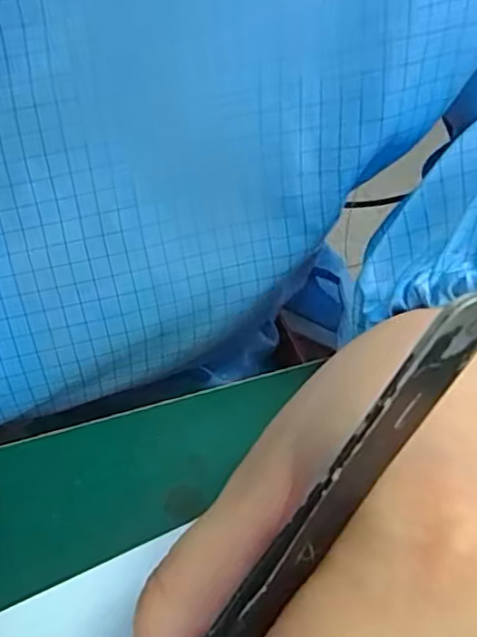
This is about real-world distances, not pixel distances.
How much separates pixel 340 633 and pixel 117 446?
0.119 metres

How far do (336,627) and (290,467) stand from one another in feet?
0.117

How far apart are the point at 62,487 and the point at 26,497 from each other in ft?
0.035

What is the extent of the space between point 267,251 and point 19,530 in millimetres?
108

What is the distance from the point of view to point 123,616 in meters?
0.140

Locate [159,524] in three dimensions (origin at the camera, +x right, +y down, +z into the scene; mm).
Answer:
(-23, 60, 163)

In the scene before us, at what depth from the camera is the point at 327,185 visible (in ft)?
0.563

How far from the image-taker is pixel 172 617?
103 millimetres

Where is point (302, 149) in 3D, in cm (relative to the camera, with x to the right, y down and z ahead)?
(1.7, -4.4, 16.9)

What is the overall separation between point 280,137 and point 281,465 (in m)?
0.095

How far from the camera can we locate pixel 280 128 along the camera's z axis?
0.169 metres

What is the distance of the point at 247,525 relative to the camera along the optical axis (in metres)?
0.109

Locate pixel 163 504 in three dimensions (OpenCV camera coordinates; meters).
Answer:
(-0.022, 0.056, 0.168)

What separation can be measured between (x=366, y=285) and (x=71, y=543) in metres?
0.112

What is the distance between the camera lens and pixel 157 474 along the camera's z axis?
0.176 m

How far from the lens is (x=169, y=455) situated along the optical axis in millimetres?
180

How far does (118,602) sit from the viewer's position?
0.142m

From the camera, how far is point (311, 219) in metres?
0.176
